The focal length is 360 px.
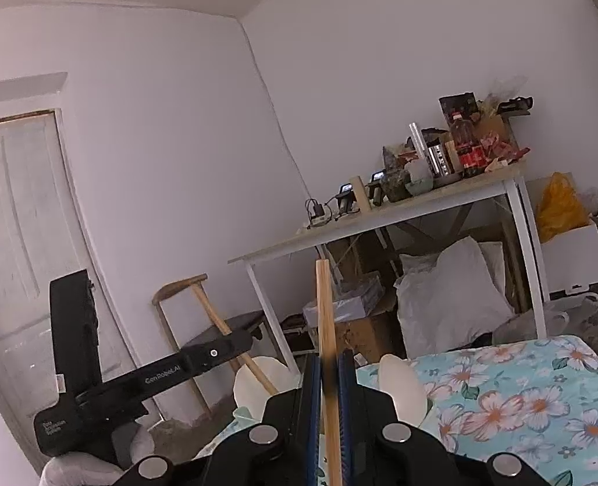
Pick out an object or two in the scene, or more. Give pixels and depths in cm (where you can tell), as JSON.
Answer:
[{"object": "floral cloth", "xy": [551, 417], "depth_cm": 26.7}, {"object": "single wooden chopstick", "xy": [327, 312]}]

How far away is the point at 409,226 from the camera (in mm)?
2050

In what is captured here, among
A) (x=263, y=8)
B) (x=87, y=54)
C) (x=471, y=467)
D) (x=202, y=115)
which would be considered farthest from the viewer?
(x=263, y=8)

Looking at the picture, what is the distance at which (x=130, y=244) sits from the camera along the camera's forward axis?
1.797m

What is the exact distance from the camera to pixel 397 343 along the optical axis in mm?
1571

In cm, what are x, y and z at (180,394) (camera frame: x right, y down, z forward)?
(-64.3, 78.2, 170.2)

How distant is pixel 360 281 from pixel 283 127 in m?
1.699

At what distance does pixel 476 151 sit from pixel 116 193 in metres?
1.803

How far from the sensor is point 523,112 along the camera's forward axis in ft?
5.391

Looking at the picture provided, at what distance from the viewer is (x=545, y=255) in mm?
1454

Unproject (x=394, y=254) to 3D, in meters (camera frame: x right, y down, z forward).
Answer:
(0.599, 0.065, 2.210)

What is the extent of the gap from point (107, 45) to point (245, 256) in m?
1.774

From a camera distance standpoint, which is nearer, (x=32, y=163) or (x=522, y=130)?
(x=32, y=163)

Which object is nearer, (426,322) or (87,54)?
(426,322)

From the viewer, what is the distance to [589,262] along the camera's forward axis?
1.309m

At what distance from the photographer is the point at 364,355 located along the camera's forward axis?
148.6 cm

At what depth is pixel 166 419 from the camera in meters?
1.781

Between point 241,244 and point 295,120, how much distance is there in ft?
3.733
